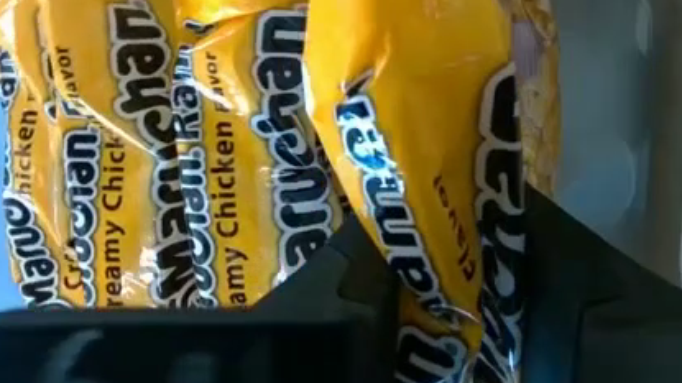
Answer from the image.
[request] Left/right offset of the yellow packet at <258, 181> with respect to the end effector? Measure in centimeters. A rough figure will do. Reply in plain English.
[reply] With respect to the gripper tips, the lateral displacement of the yellow packet at <258, 181> is 4 centimeters left.
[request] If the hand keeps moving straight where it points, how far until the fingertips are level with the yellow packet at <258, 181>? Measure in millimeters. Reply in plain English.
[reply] The approach-axis offset between the TCP and the yellow packet at <258, 181> is 11 millimeters.
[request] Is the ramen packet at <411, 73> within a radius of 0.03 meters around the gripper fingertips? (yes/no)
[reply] No
